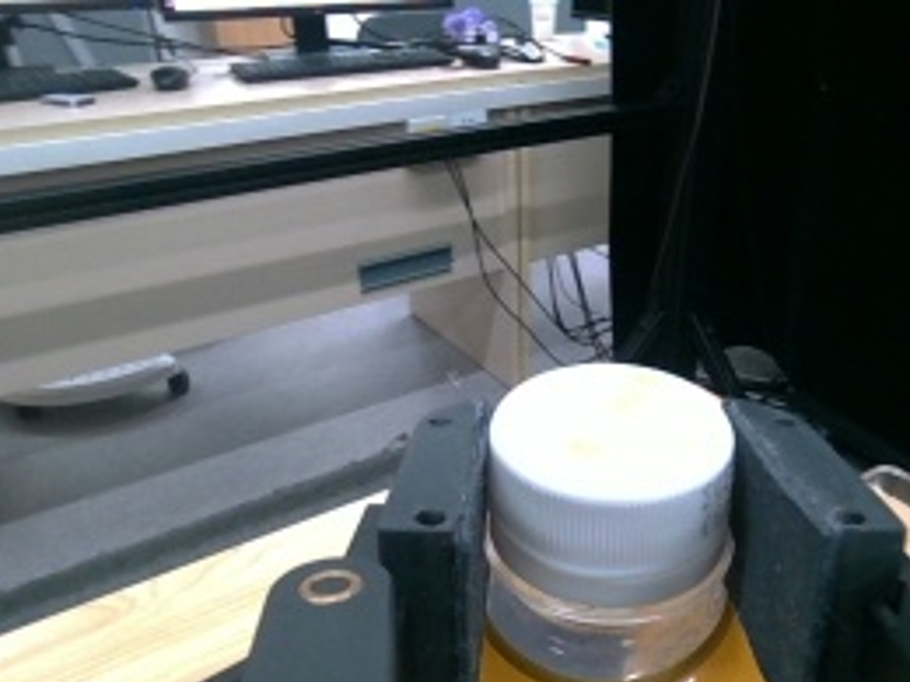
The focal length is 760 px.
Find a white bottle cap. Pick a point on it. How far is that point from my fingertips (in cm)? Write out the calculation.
Where the fingertips would meet: pixel (595, 463), depth ≈ 11.2 cm
White bottle cap: pixel (624, 470), depth ≈ 7.8 cm
Ahead = object depth - fingertip depth = 7.8 - 11.2 = -3.4 cm
Right of the fingertips ≈ 0.0 cm
Down from the fingertips ≈ -0.1 cm
Distance = sqrt(ahead^2 + right^2 + down^2) = sqrt((-3.4)^2 + 0.0^2 + (-0.1)^2) = 3.4 cm
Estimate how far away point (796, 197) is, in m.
1.524
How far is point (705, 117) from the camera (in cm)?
137.3
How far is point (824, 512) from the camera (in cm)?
7.1
